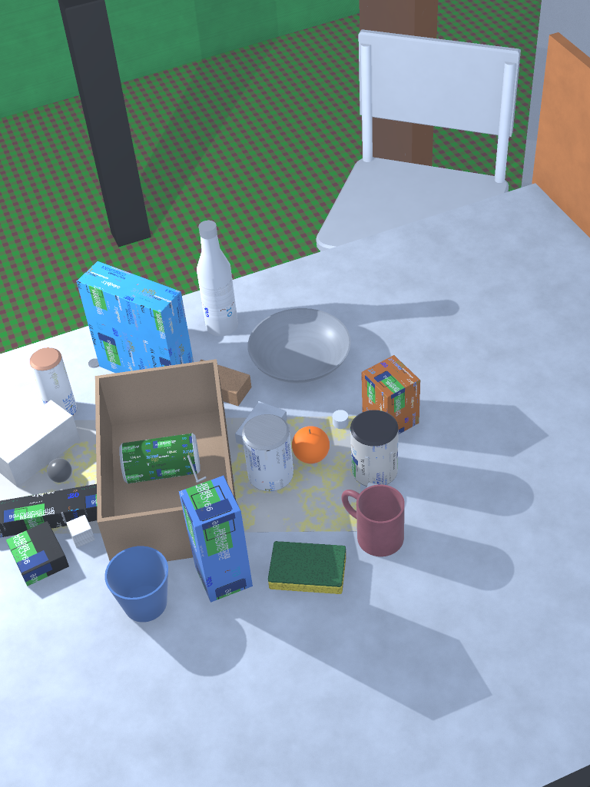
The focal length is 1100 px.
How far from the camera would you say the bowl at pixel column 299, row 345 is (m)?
1.99

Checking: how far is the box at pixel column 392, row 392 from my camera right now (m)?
1.76

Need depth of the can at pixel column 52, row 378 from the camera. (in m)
1.82

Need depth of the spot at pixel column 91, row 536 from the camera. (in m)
1.71

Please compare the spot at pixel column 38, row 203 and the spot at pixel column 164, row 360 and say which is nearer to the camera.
spot at pixel column 164, row 360

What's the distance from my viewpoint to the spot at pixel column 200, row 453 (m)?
1.83

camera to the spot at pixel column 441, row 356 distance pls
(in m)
1.95

